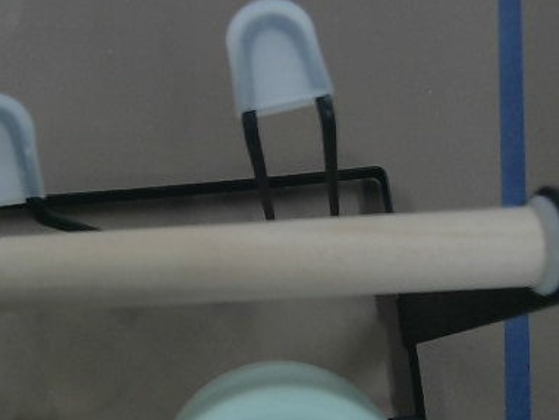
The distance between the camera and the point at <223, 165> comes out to 0.308 metres.
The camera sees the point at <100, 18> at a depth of 0.326 metres.
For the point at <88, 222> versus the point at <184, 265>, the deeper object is the point at <88, 222>.
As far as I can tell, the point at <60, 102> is 0.316 metres from the camera.
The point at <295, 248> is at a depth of 0.117 metres.
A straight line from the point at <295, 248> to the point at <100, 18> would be 0.248 metres long.
